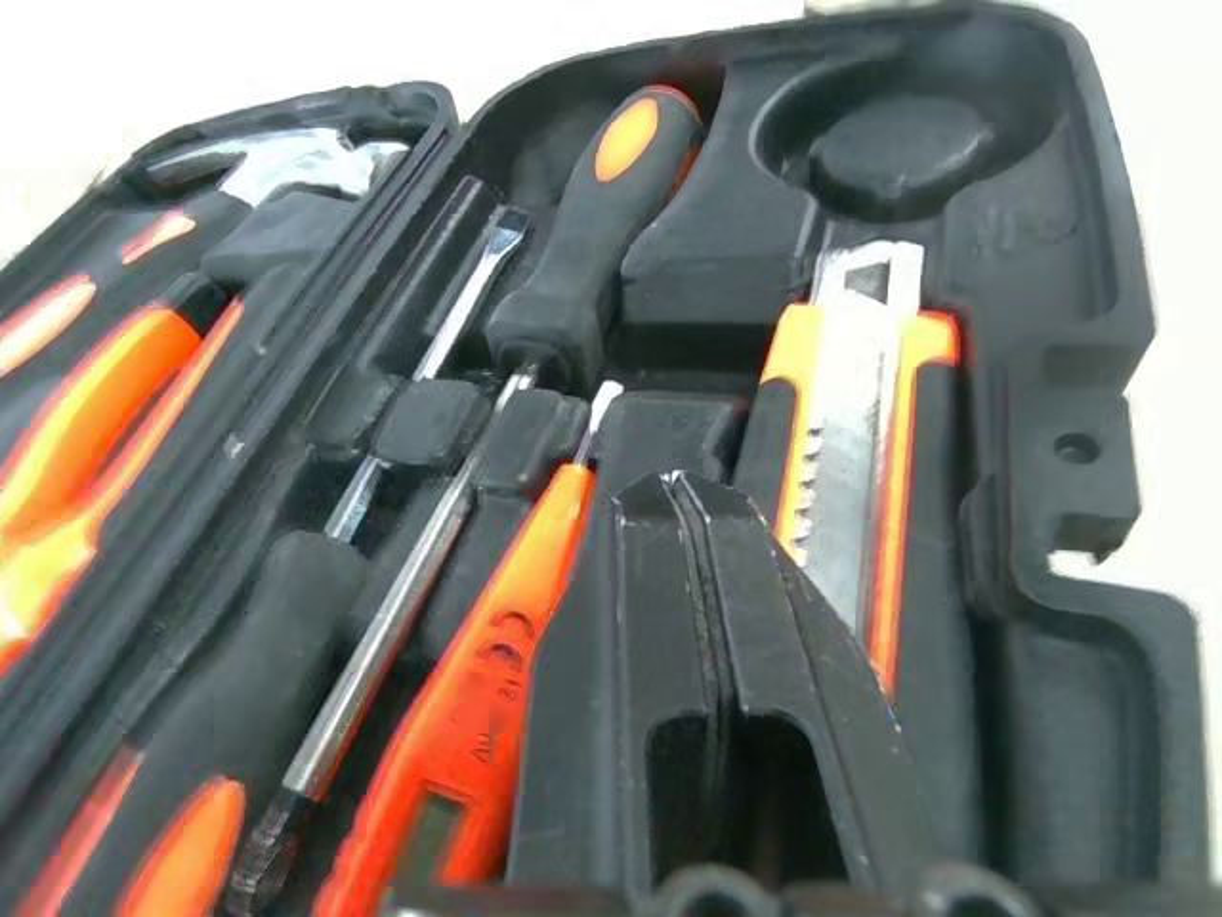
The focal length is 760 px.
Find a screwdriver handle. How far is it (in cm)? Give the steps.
Pixel: (447, 772)
Edge pixels: (414, 870), (593, 478)
Apparent size = sqrt((593 - 414)^2 + (870 - 478)^2) = 431 px
Physical size: about 6.0 cm
Distance = focal length * physical size / apparent size = 760 * 6.0 / 431 = 10.6 cm
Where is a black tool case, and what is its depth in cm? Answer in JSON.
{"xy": [944, 128], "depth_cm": 15.2}
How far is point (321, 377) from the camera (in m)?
0.152
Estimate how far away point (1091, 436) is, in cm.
9.0
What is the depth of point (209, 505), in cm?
13.3
